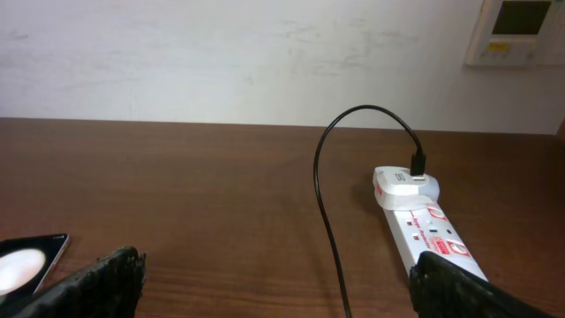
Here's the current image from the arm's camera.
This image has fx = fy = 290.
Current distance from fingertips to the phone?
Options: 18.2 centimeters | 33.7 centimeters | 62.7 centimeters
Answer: 33.7 centimeters
